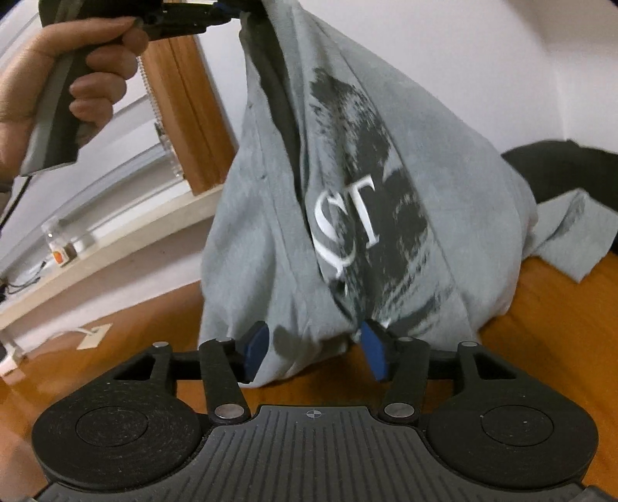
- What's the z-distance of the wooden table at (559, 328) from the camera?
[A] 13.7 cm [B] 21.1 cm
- [A]
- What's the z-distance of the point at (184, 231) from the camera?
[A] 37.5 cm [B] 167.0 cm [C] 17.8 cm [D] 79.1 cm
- [A]
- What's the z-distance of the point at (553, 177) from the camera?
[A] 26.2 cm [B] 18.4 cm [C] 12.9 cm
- [A]
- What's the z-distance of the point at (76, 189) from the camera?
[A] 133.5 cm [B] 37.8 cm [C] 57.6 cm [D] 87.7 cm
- [B]
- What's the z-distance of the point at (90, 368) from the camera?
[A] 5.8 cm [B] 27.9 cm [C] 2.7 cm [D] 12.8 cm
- [B]
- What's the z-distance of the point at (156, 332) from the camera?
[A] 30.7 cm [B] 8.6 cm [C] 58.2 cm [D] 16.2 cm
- [A]
